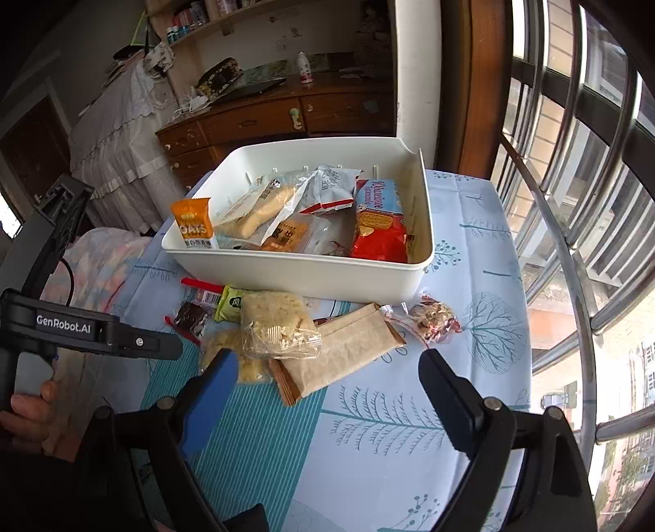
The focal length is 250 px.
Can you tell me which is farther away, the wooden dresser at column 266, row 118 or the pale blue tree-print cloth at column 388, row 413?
The wooden dresser.
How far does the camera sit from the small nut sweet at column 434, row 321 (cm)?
21.8 centimeters.
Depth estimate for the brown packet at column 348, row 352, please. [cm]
22.7 centimeters.
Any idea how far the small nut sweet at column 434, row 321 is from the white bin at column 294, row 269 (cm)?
14.0 centimeters.
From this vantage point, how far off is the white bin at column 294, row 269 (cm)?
23.6 centimeters.
